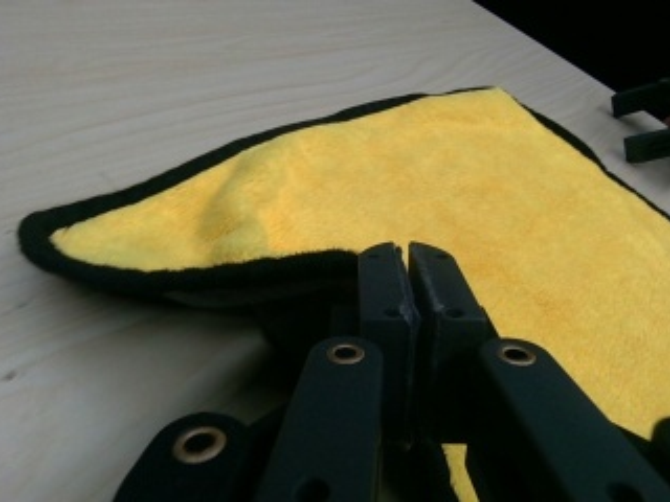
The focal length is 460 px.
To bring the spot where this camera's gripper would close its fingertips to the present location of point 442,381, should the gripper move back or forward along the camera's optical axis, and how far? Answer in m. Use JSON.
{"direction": "back", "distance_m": 0.035}

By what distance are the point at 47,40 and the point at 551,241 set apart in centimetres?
30.8

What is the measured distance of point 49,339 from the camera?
150mm

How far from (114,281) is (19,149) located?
95 millimetres

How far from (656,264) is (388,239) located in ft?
0.615

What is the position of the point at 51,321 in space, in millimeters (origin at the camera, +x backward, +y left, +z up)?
(-155, 93, -23)

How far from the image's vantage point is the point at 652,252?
0.287m

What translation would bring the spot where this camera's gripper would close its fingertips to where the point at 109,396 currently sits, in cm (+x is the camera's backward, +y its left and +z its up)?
(-3.2, 8.6, -3.7)

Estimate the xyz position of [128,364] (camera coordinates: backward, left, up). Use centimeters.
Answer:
(-15.2, 6.7, -3.7)

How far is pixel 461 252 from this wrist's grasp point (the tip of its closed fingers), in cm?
12.9

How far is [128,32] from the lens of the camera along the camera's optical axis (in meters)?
0.289

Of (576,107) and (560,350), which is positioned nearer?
(560,350)

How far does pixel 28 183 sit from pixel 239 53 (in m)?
0.172

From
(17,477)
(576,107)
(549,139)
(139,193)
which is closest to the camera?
(17,477)

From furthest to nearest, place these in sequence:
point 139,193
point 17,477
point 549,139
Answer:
1. point 549,139
2. point 139,193
3. point 17,477

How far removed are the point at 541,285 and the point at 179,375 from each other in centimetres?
18.0

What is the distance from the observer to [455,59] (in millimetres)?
419

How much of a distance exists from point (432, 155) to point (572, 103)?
24.6 centimetres

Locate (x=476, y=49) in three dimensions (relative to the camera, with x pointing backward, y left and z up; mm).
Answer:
(-457, -145, 208)

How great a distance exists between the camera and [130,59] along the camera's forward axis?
0.885 ft

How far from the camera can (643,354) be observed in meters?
0.219

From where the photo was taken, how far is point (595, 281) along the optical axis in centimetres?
24.9

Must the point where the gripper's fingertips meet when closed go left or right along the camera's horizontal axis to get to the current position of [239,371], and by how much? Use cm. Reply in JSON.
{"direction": "left", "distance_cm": 5.0}

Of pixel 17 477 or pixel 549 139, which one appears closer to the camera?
pixel 17 477

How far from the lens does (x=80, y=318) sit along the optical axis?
158 millimetres

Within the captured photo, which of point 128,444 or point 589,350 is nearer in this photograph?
point 128,444

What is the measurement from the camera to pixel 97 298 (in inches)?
6.48
